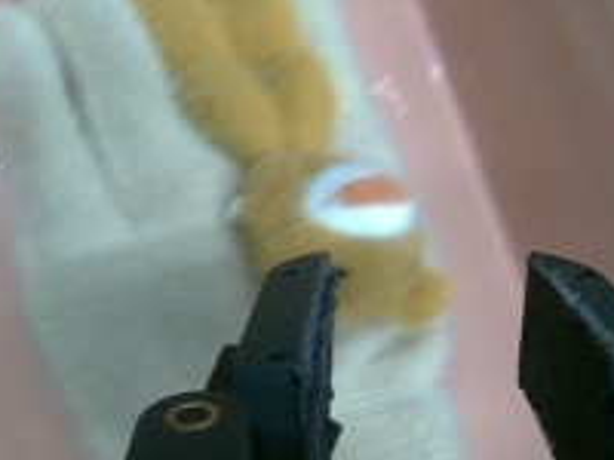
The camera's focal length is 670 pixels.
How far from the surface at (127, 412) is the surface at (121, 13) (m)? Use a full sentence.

The surface at (127, 412) lies at a distance from the surface at (121, 13) of about 0.094 m.

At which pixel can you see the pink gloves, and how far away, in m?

The camera can't see the pink gloves from here.

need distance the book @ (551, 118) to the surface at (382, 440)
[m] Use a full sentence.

I can't see the book here.

